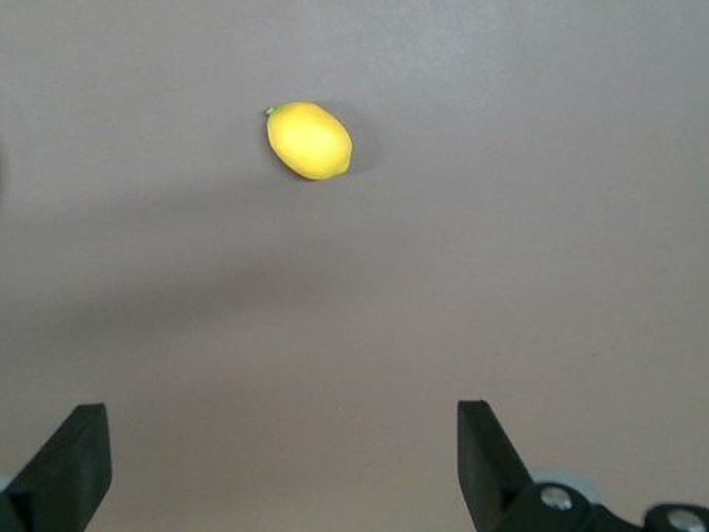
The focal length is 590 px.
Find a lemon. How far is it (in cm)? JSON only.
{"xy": [308, 138], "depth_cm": 54.0}
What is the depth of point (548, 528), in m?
0.096
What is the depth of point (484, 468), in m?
0.123
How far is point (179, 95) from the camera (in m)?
0.588
